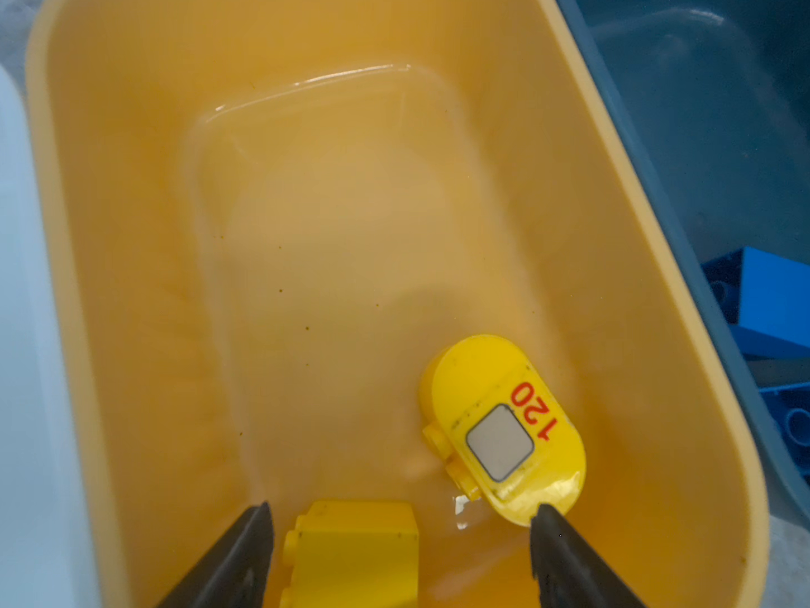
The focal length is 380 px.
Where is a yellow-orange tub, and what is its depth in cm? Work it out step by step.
Pixel: (117, 255)
Opposite edges: (57, 301), (692, 301)
Apparent size = 692 − 57 = 635 px
Actual size ≈ 17.3 cm
Depth = focal length × actual size ÷ apparent size = 380 × 17.3 ÷ 635 = 10.4 cm
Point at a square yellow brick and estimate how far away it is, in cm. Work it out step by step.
Pixel: (353, 564)
Opposite edges: (291, 568), (418, 568)
Apparent size = 418 − 291 = 127 px
Actual size ≈ 3.9 cm
Depth = focal length × actual size ÷ apparent size = 380 × 3.9 ÷ 127 = 11.7 cm
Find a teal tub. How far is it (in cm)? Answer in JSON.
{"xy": [743, 111], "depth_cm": 19.9}
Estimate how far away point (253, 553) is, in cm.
8.1
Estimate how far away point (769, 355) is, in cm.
16.0
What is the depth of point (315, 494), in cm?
14.9
